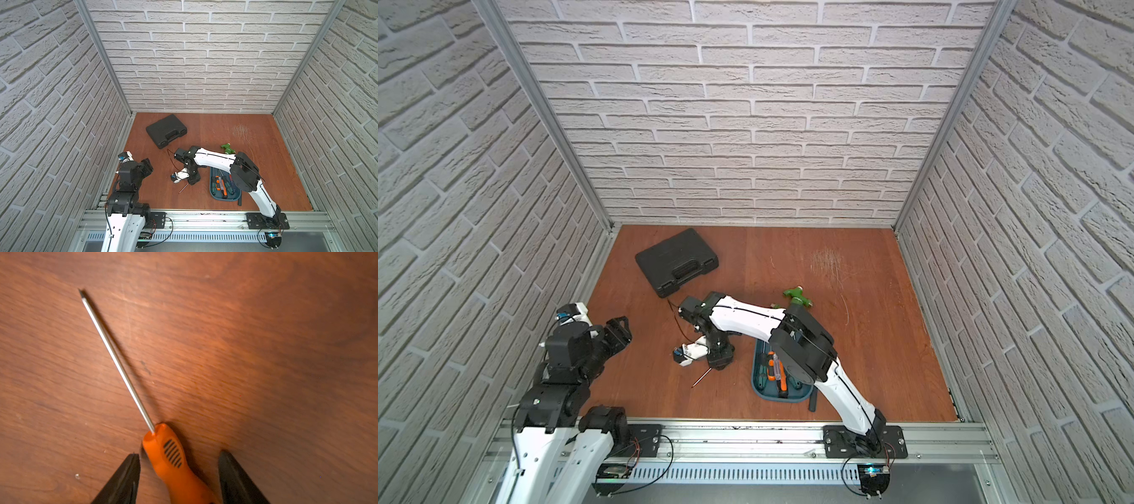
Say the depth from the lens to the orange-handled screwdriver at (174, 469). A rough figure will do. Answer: 8 cm.
